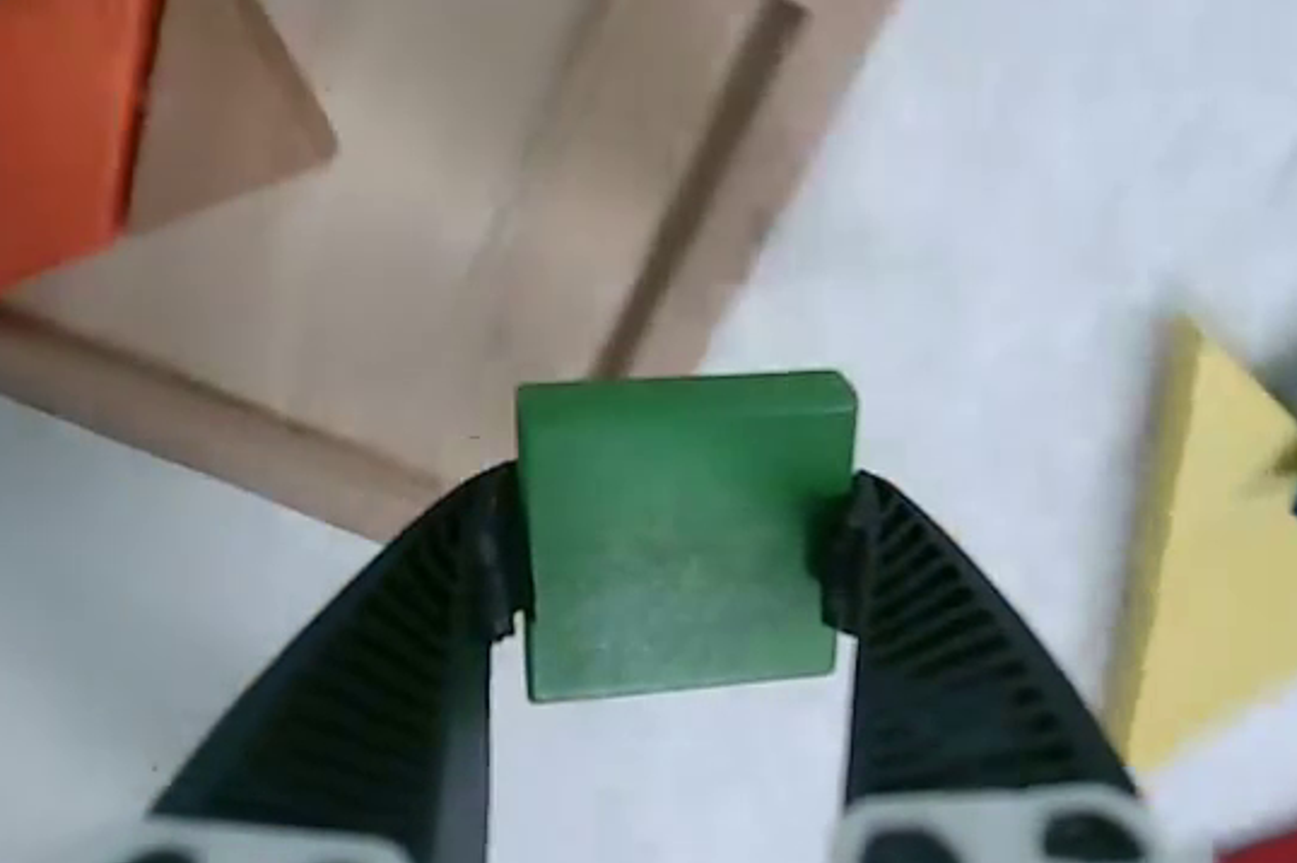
Is the 8 cm opening of the gripper too small for the green square? True or false?
Answer: false
To place the small tan wooden triangle at (235,121) at the yellow triangle at (1242,591), which direction across the image would it travel, left or right?
Answer: right
Left or right: which way does the green square travel to reach the yellow triangle at (1242,591) in this shot?
Answer: right
Consider the wooden tray at (579,49). Is the yellow triangle at (1242,591) to its right or its left in the image?
Answer: right
is the green square down or up from the small tan wooden triangle at (235,121) in the photo? one word answer
Answer: down
